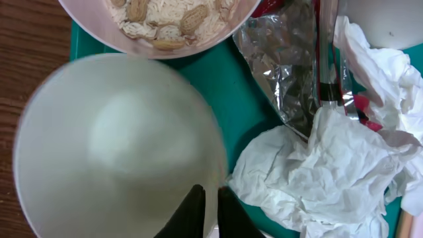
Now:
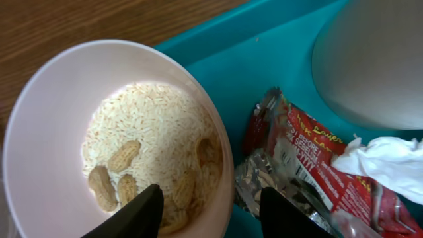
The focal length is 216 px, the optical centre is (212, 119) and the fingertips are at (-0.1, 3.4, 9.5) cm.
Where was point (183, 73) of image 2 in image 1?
out of view
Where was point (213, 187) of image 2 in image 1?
[216, 30]
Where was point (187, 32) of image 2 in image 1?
out of view
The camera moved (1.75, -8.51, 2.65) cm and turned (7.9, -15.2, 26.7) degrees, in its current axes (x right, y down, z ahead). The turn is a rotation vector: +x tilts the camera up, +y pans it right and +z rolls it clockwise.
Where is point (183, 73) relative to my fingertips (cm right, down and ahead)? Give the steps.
Same point in image 1: out of view, so can't triangulate
Depth by eye ≈ 9.0 cm
Right of the camera = (x − centre x) × depth / focal length = (183 − 212) × 9.0 / 216 = -1.2 cm
Down from the camera = (y − centre y) × depth / focal length = (73 − 119) × 9.0 / 216 = -1.9 cm
Offset = (right, down, depth) − fingertips = (-1.2, -1.9, 9.0) − (-0.1, 3.4, 9.5) = (-1.1, -5.3, -0.5) cm
Between the fingers? no
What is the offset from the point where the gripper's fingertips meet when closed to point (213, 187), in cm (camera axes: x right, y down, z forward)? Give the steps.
Same point in image 1: (216, 30)
Lens distortion: small
With the camera's turn undone = (216, 30) rotated by (-7.9, 15.2, -26.7) degrees = (238, 56)
Disparity in y = 56 − 187 = -131 px
Pixels from centre = 56 − 119 = -63 px
Depth = (focal length × move down − pixels from centre × move ahead) / disparity = (216 × (-8.51) − (-63) × 2.65) / (-131) = (-1838.16 − (-166.95)) / (-131) = -1671.21 / (-131) = 12.8 cm
Right of the camera = (x − centre x) × depth / focal length = (213 − 212) × 12.8 / 216 = 0.1 cm
Down from the camera = (y − centre y) × depth / focal length = (187 − 119) × 12.8 / 216 = 4.0 cm
Offset = (right, down, depth) − fingertips = (0.1, 4.0, 12.8) − (-0.1, 3.4, 9.5) = (0.2, 0.6, 3.3) cm
Between the fingers? no
